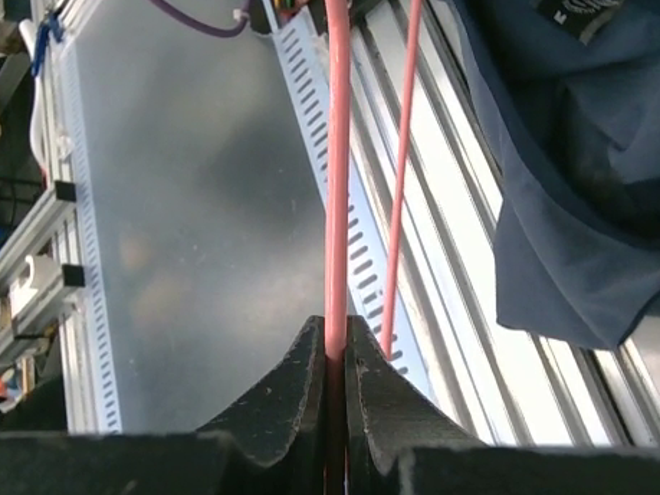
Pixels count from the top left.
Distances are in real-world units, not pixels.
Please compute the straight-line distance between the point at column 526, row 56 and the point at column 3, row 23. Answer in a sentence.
In the real scene, the point at column 526, row 56 and the point at column 3, row 23 are separated by 69.1 inches, point to point.
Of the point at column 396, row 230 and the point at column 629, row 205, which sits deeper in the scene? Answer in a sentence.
In terms of distance to the camera, between the point at column 396, row 230 and the point at column 629, row 205 the larger belongs to the point at column 396, row 230.
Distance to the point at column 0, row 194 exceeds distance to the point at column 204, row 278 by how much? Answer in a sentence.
The point at column 0, row 194 is farther from the camera than the point at column 204, row 278 by 109.3 inches.
